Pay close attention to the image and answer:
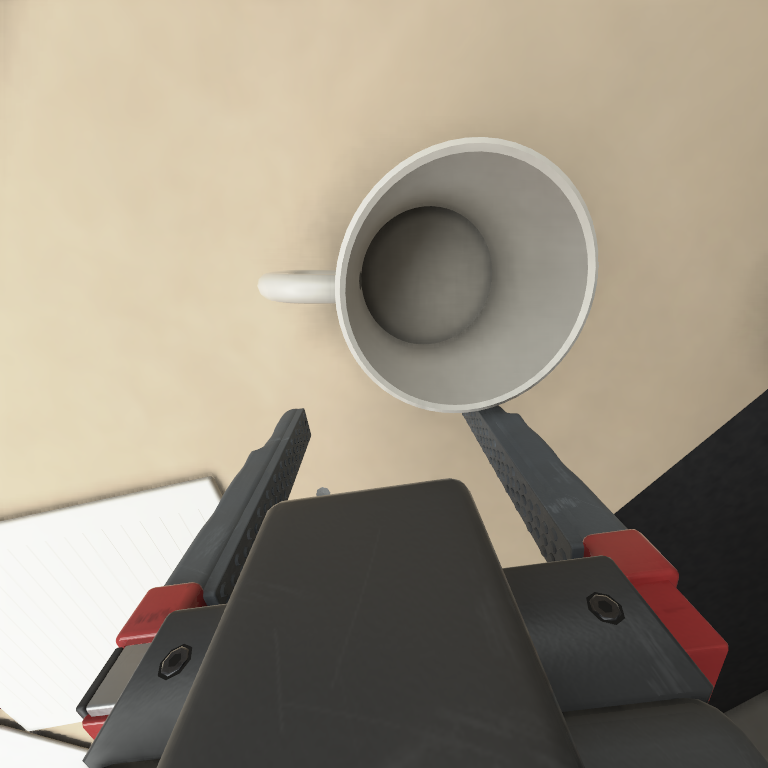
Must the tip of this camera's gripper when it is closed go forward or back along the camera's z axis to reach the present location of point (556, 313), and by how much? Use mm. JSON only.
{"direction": "back", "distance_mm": 41}

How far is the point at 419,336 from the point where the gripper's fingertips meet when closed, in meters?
0.062

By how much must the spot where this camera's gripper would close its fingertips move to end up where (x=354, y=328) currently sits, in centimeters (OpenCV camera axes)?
(-1.1, -3.5, -4.7)

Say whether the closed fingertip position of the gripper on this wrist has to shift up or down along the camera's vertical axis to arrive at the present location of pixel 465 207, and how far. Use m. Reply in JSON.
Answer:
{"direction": "up", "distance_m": 0.105}

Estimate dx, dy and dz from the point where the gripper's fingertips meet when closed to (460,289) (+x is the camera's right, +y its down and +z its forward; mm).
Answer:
(47, -72, 28)

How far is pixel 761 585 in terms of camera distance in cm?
140.8

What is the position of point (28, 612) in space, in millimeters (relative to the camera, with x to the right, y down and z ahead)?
(-312, 201, 282)

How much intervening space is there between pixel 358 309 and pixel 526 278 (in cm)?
8.1

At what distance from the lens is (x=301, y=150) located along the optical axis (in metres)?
0.173

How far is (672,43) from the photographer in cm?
16.1

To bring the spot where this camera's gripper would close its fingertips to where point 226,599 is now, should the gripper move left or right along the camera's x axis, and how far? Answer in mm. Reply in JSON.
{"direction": "left", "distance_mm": 38}

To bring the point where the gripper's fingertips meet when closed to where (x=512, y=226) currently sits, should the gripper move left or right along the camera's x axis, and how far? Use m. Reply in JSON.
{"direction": "right", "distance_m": 0.058}

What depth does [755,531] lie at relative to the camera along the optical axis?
4.235 ft

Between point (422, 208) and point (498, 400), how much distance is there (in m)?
0.120

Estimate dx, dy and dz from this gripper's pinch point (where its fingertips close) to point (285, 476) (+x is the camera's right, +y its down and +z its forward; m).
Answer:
(-0.038, 0.022, -0.044)

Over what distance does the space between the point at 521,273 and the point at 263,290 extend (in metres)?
0.119

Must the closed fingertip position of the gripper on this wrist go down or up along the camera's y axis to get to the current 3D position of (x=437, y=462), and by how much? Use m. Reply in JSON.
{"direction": "down", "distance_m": 0.047}

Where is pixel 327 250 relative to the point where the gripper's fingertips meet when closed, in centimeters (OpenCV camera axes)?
(-3.4, -9.4, 2.3)

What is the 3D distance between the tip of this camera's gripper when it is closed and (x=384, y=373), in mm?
46

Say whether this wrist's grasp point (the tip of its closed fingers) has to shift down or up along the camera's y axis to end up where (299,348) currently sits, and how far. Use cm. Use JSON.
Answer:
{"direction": "up", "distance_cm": 3.8}
